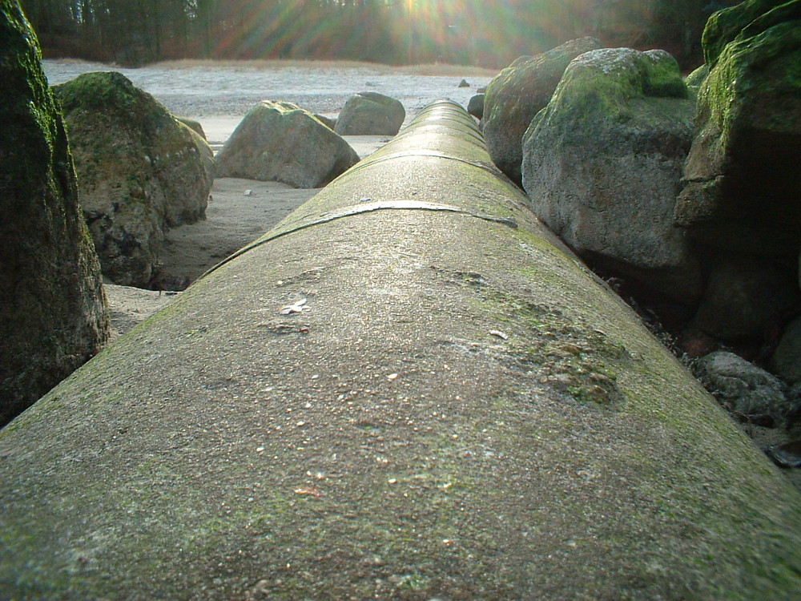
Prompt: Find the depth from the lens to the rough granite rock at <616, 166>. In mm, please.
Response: 2917 mm

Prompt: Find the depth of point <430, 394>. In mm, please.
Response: 2442 mm

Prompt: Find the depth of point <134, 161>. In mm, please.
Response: 3173 mm

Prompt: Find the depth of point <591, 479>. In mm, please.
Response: 2393 mm

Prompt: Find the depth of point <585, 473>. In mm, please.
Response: 2397 mm

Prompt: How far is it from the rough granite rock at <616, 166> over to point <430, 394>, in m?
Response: 1.132 m

